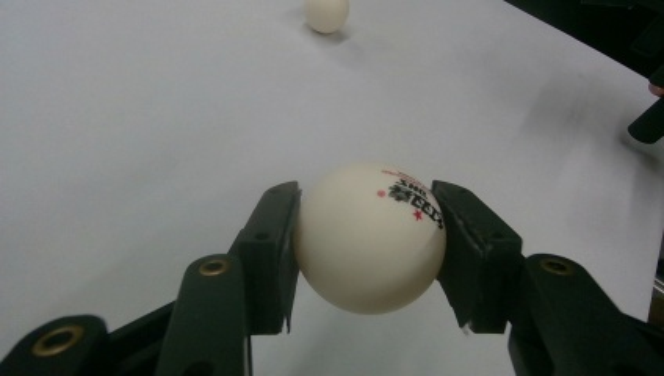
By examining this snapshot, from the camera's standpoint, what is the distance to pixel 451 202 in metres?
0.076

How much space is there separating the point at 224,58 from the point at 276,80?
43 mm

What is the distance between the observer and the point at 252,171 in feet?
0.670

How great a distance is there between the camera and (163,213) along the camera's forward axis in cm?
17.6

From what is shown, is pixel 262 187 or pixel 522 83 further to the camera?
pixel 522 83

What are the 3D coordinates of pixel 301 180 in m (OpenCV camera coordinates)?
(-0.019, -0.005, 0.208)

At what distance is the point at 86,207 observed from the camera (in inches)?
6.65

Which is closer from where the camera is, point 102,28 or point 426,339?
point 426,339

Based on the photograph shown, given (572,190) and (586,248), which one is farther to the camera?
(572,190)

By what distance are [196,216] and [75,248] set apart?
0.178 feet

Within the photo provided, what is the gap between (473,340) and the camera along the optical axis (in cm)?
17.4

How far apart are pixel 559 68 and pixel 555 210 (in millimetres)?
220

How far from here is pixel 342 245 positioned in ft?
0.231

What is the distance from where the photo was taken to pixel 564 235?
232mm

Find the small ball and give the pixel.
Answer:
(326,14)

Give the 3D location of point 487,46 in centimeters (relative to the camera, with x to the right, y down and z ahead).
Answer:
(16.9, -15.4, 36.7)

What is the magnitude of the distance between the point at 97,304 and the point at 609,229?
0.321 metres

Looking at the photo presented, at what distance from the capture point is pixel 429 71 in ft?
1.018
